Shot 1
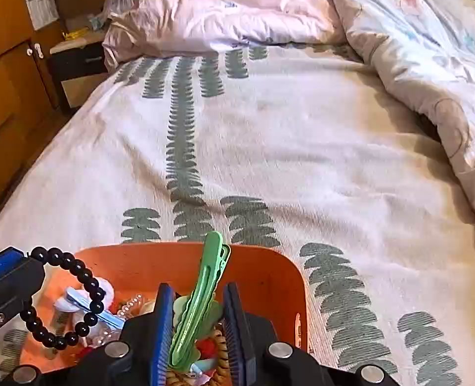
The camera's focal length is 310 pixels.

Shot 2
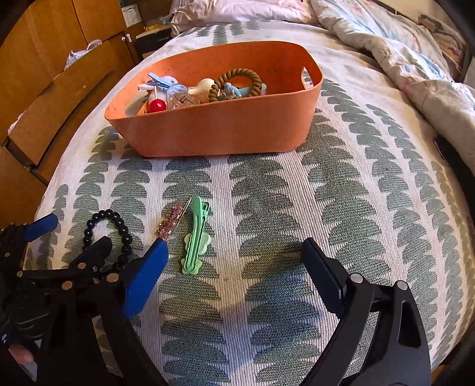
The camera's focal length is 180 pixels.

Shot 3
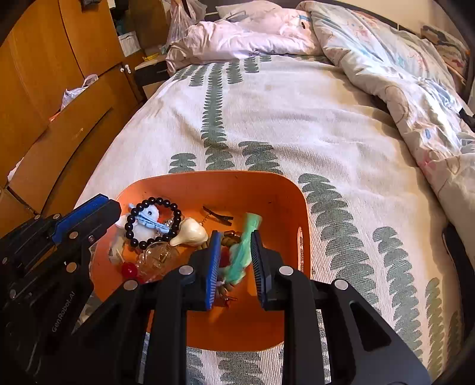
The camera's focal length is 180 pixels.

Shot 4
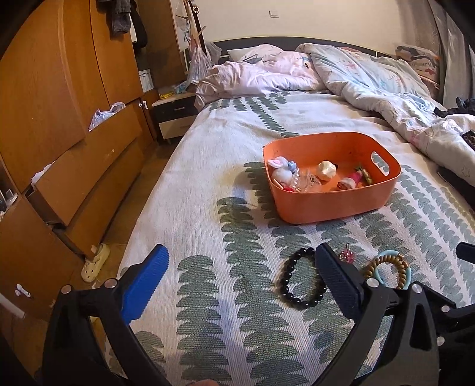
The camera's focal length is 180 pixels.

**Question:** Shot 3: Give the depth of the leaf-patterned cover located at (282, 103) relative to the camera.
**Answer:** It's roughly 35.2 cm from the lens.

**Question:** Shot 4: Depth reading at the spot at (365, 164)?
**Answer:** Looks like 27.8 cm.

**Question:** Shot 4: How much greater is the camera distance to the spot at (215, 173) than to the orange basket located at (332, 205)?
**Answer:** 14.6 cm more distance.

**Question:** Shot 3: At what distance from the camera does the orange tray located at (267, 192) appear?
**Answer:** Roughly 17.7 cm from the viewpoint.

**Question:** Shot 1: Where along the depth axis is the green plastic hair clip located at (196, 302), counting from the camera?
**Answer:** It's about 11.6 cm away.

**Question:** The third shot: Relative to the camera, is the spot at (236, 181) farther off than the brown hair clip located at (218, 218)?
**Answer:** Nope

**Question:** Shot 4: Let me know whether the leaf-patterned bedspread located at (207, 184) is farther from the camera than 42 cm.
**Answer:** Nope

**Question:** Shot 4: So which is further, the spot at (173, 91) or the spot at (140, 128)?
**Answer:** That would be the spot at (173, 91).

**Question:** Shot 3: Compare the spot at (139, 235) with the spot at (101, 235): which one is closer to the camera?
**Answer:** Closer: the spot at (101, 235)

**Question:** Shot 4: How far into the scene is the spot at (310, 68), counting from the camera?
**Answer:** Estimated at 88.2 cm.

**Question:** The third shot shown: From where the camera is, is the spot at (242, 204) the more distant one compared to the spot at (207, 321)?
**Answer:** Yep

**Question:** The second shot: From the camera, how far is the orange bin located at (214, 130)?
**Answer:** Looks like 13.1 cm.

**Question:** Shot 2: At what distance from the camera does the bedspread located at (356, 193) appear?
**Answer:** Roughly 12.2 cm.

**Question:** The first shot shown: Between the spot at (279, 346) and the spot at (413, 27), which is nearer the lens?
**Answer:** It's the spot at (279, 346).

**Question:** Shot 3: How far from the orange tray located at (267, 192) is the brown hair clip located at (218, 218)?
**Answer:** They're about 6.9 cm apart.

